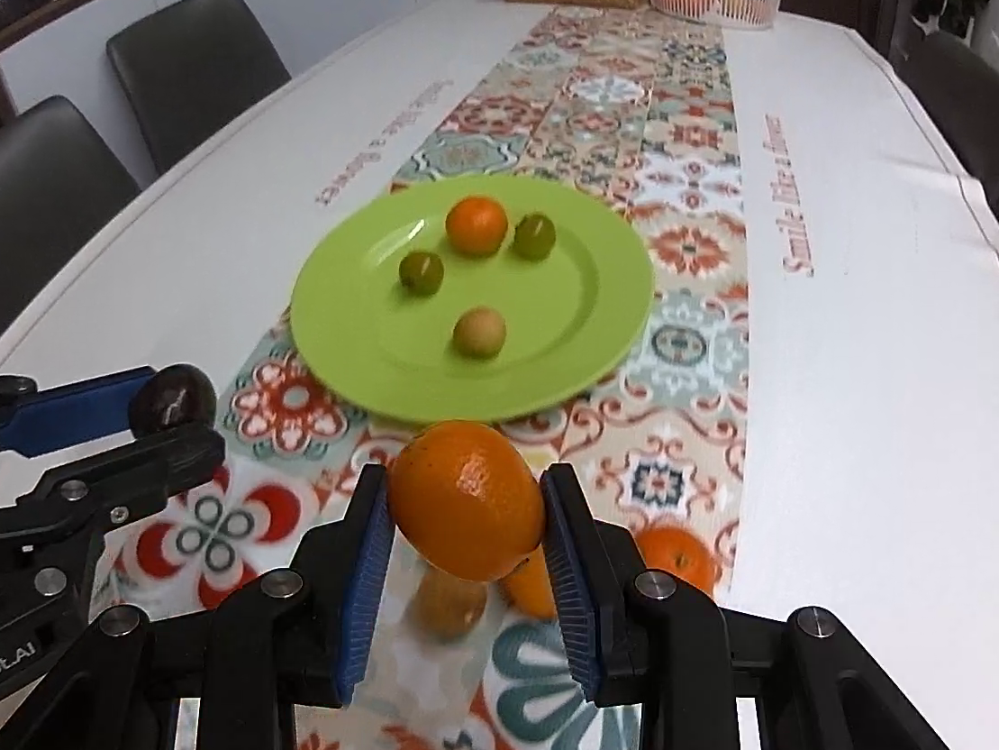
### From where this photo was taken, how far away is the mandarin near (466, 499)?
4.1 inches

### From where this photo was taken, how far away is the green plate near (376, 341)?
12.7 inches

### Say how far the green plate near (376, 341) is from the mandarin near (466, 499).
8.8 inches

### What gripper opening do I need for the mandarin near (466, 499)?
1.2 inches

